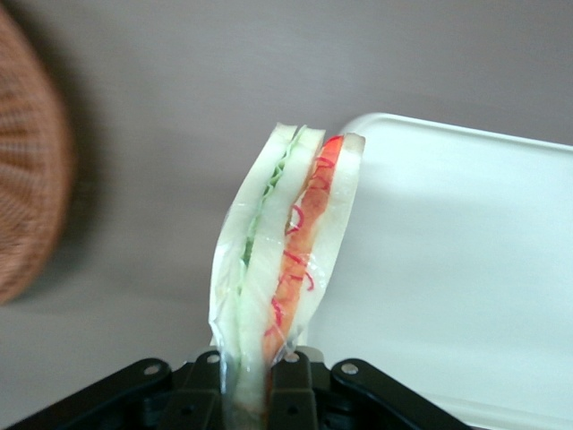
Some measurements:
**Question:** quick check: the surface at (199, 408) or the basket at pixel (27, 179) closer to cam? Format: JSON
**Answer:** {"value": "surface at (199, 408)"}

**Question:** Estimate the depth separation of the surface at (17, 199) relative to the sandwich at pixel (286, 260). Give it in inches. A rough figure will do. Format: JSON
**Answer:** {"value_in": 7}

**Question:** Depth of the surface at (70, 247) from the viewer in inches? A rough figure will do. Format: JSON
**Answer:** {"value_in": 13}

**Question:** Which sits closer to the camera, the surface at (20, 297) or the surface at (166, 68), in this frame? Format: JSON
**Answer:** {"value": "surface at (166, 68)"}

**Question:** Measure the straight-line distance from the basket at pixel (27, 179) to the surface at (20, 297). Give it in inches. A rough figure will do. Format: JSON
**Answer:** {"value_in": 5}

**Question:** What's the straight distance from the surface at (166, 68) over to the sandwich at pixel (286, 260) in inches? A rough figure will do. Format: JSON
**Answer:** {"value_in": 9}

